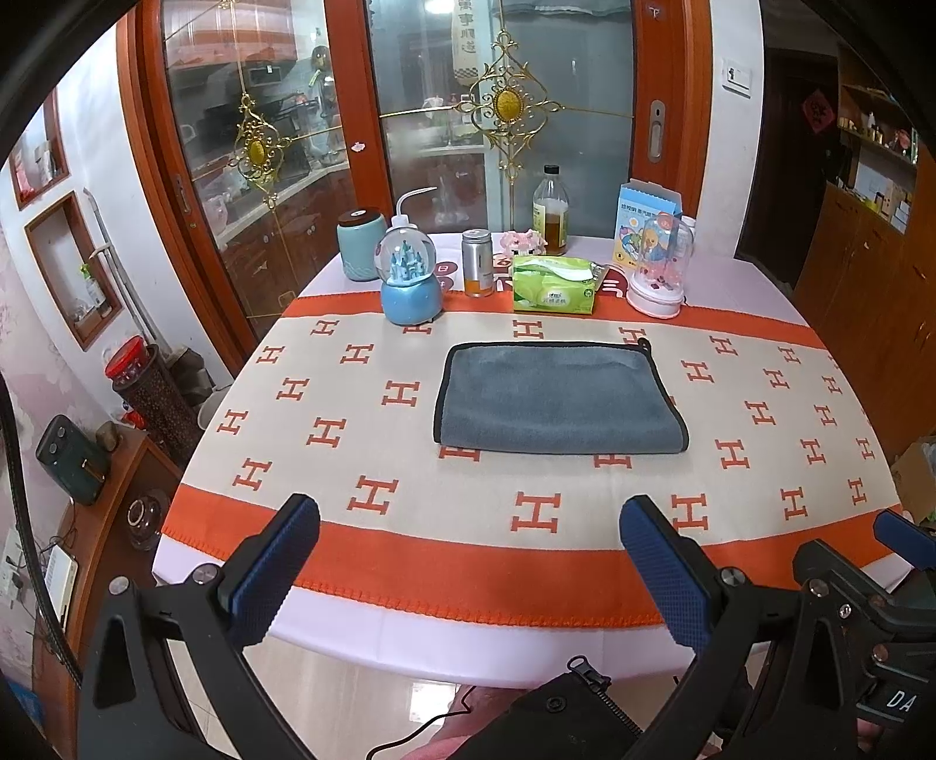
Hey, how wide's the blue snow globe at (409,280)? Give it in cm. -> It measures about 8.4 centimeters.
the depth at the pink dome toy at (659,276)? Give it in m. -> The pink dome toy at (659,276) sits about 0.529 meters away.
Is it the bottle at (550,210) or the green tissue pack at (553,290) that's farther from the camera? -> The bottle is further away.
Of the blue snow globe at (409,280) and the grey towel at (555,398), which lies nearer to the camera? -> Going with the grey towel.
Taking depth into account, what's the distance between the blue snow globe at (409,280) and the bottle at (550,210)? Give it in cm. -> The distance is about 35.1 centimeters.
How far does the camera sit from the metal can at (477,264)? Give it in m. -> Roughly 0.585 meters.
